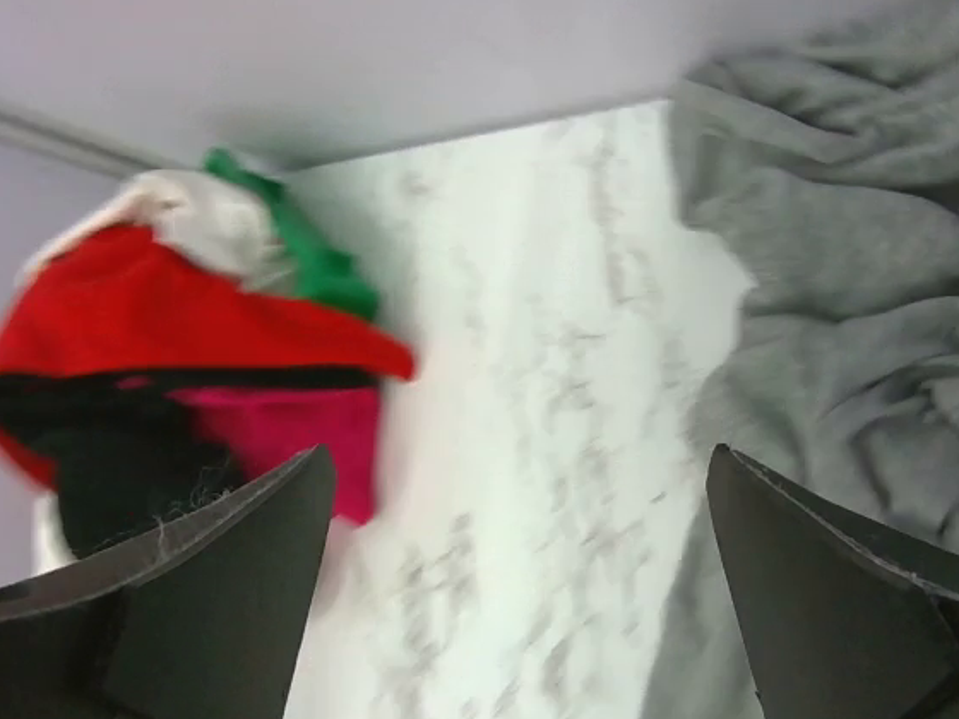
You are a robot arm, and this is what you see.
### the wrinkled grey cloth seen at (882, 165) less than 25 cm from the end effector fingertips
Yes

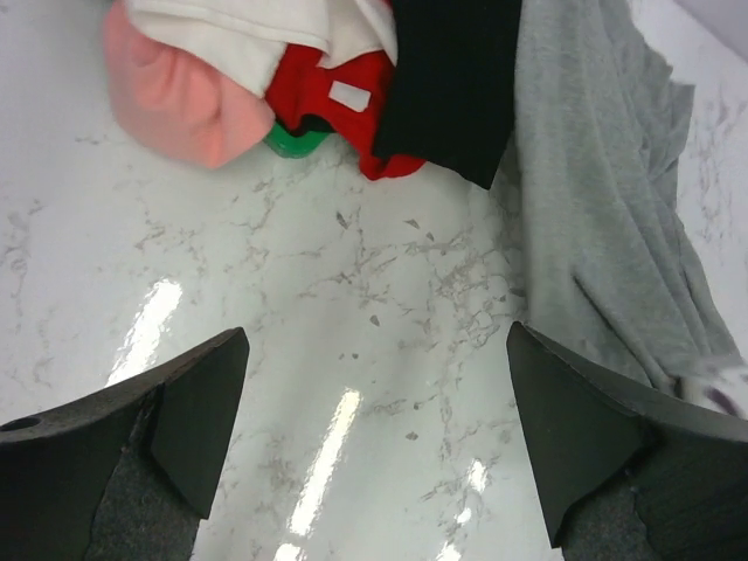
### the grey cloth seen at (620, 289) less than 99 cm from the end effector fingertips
Yes

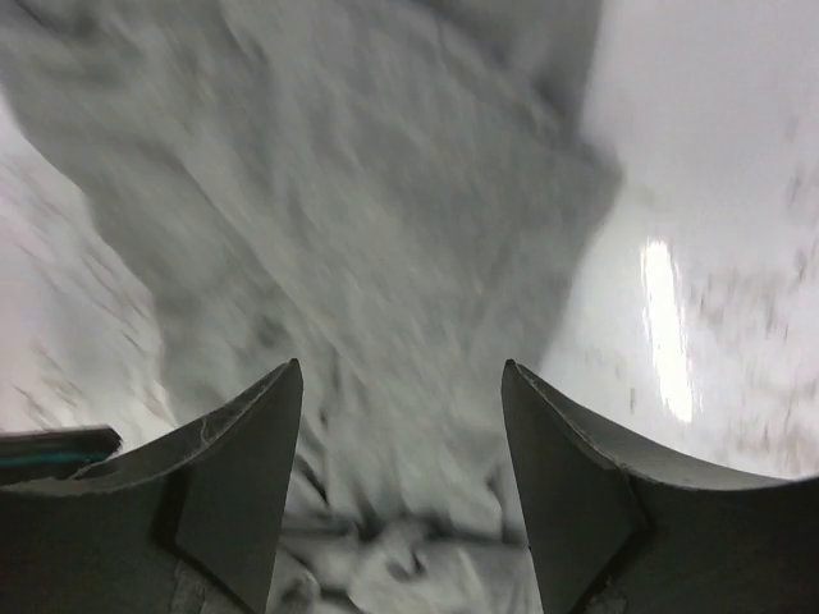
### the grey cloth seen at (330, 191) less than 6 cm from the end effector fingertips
No

